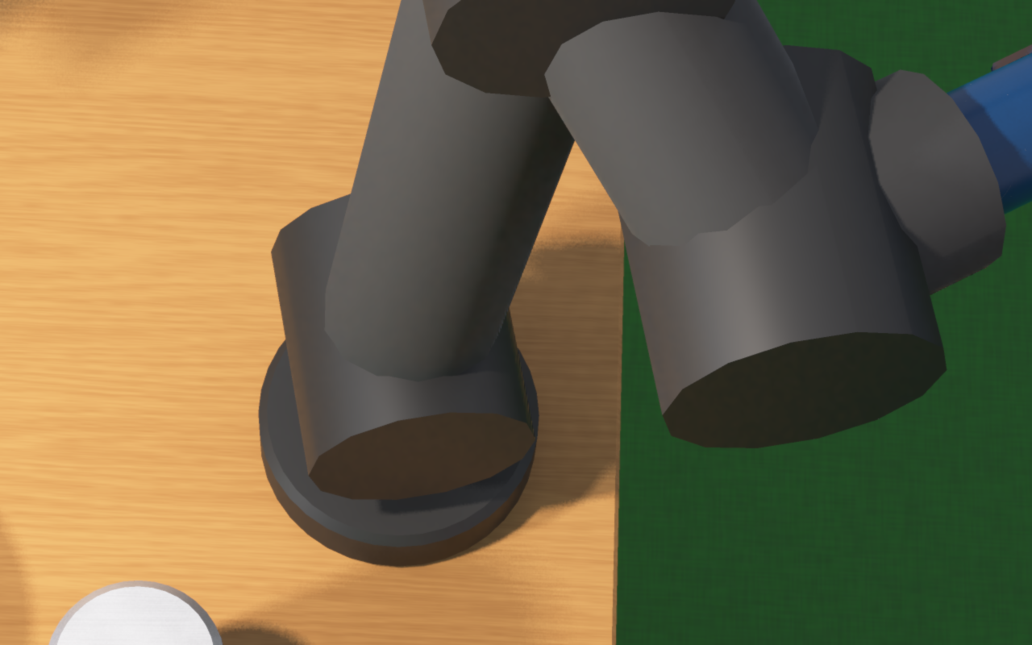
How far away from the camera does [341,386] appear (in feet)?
4.143

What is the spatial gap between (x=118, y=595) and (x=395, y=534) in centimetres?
14.8

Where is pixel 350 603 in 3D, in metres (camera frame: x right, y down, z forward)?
(-0.075, 0.127, 1.383)

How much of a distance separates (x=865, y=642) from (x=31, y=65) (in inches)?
39.39

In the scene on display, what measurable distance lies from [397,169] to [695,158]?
0.535 ft

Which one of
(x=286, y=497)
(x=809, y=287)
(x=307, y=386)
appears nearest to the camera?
(x=809, y=287)

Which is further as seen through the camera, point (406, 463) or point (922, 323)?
point (406, 463)

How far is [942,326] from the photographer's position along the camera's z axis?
2377 millimetres

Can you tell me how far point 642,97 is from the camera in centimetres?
97.4

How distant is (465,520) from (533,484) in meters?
0.056

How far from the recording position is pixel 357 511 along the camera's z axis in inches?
53.67

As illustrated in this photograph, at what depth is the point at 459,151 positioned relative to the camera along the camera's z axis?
1075mm

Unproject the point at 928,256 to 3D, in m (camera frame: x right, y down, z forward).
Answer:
(0.138, -0.022, 1.021)

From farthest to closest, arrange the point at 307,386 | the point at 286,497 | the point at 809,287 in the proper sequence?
the point at 286,497 → the point at 307,386 → the point at 809,287

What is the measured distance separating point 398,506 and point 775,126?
42.6 cm

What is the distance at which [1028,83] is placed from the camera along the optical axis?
1.048 m

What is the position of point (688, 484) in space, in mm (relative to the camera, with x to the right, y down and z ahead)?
(131, 123, 2314)

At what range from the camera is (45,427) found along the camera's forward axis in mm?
1409

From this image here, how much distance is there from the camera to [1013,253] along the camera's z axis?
240.5 centimetres

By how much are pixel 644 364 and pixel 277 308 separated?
93.8cm

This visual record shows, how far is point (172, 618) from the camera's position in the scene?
1.261 meters

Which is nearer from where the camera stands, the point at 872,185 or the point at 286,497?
the point at 872,185

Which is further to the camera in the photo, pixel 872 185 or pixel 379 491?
pixel 379 491
